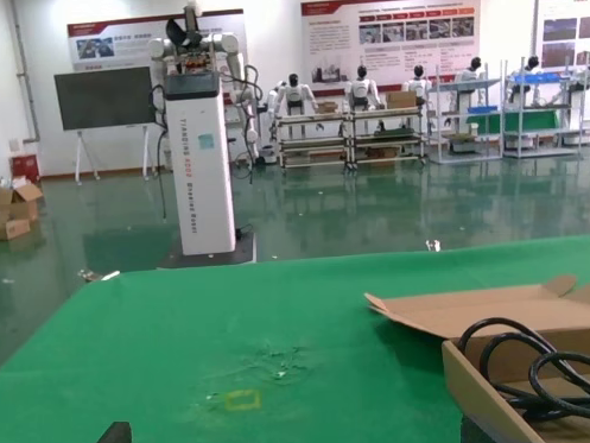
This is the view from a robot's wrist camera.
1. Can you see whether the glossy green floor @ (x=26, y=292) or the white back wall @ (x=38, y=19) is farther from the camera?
I think the white back wall.
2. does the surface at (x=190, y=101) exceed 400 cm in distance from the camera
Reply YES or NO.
NO
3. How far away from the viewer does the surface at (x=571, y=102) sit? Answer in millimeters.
Somewhere near 6153 mm.
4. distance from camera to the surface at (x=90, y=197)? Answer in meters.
About 5.293 m.
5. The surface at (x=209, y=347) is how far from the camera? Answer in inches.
The depth is 24.4 in.
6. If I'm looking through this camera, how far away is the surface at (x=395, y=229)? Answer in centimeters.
That's 361.4 cm.
